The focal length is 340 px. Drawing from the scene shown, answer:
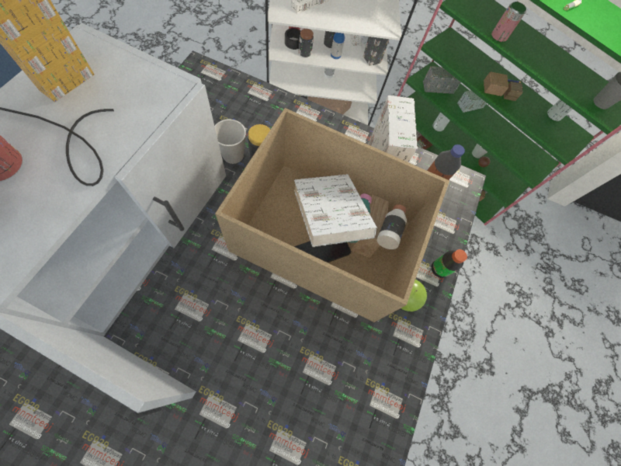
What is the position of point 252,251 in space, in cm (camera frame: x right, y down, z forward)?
(-13.0, 4.1, 77.3)

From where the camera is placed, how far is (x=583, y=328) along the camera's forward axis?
1.81 m

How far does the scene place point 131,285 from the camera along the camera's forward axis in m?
0.80

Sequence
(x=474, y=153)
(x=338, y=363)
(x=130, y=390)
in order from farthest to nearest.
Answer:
(x=474, y=153) → (x=338, y=363) → (x=130, y=390)

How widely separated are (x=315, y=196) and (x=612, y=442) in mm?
1946

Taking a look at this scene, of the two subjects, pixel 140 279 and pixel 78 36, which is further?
pixel 140 279

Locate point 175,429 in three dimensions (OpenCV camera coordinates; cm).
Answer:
(-27.9, 40.6, 71.1)

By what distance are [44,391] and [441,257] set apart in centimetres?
92.7

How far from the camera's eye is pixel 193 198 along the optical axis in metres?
0.83

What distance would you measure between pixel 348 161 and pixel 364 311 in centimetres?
35.7

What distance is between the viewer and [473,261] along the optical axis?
1895mm

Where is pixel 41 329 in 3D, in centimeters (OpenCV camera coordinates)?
(-39.7, 14.3, 50.9)

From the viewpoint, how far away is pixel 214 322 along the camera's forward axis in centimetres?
79.9

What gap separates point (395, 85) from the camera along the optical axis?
2.34m

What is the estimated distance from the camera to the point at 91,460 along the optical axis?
0.68 meters

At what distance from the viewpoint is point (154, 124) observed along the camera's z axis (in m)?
0.60

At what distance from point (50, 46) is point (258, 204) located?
0.50 m

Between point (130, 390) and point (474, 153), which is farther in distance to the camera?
point (474, 153)

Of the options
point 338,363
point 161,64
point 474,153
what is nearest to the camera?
point 161,64

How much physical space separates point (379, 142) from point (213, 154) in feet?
1.34

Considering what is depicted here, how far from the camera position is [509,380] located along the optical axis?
1.67 m

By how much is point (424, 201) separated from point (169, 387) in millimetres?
674
